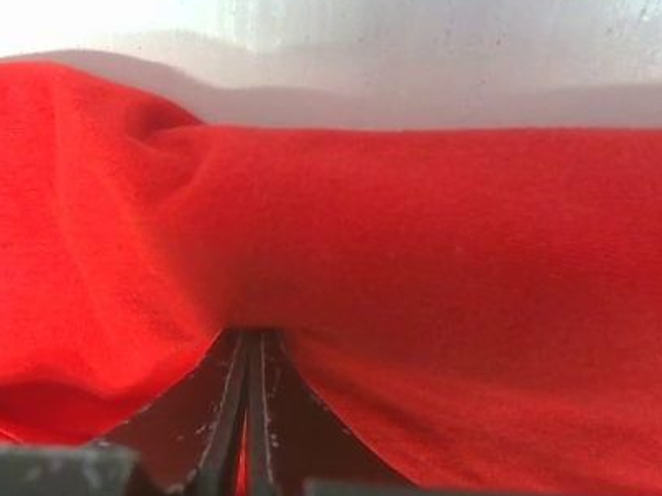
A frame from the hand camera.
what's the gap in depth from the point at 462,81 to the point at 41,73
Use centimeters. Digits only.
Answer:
2.1
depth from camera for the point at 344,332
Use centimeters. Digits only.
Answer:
13.0
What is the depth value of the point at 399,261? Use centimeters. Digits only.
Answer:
11.6
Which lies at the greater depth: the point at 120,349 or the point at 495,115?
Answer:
point at 120,349
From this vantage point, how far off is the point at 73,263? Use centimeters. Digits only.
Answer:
14.9
